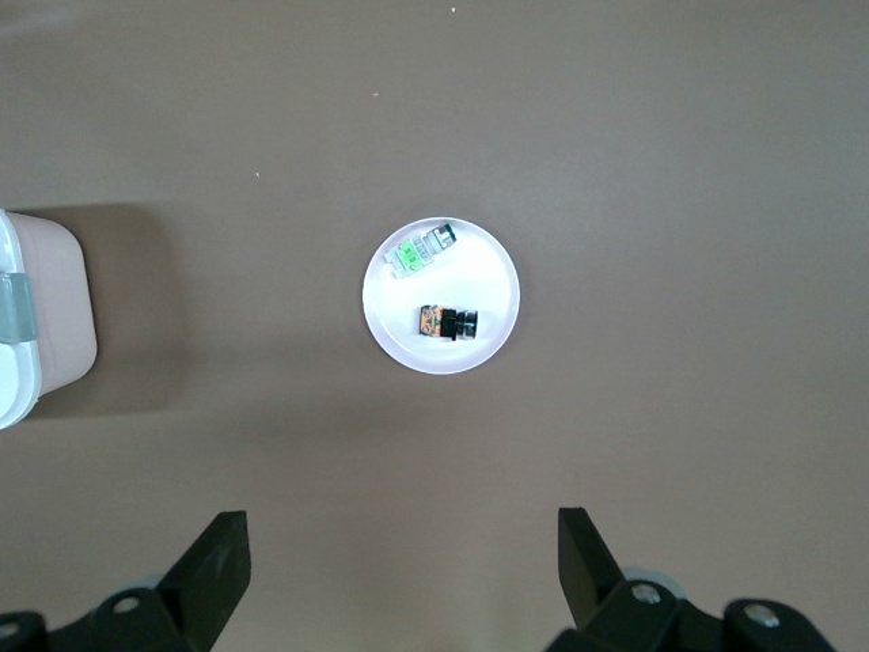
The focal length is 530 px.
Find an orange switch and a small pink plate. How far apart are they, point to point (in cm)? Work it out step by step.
Orange switch: at (448, 322), depth: about 62.3 cm
Small pink plate: at (494, 273), depth: about 63.0 cm
Difference in the image plane: about 8.1 cm
Depth difference = 63.0 - 62.3 = 0.7 cm
Straight-line distance = sqrt(difference in the image plane^2 + depth difference^2) = sqrt(8.1^2 + 0.7^2) = 8.1 cm
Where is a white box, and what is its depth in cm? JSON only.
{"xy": [41, 311], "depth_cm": 53.3}
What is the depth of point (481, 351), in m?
0.633
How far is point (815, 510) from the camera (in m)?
0.666
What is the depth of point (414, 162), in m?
0.617
